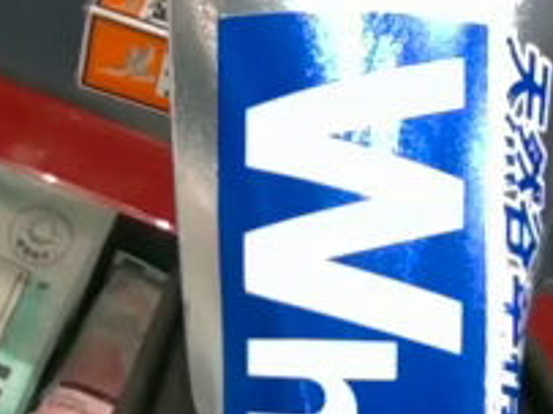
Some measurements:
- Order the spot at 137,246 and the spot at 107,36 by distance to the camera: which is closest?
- the spot at 107,36
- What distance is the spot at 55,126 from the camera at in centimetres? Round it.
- about 41 centimeters
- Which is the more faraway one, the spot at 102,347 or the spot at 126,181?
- the spot at 102,347
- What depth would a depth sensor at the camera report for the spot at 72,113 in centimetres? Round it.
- about 41 centimeters
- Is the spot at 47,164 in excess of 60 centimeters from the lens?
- nope
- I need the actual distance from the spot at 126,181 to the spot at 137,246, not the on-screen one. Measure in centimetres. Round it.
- about 47 centimeters
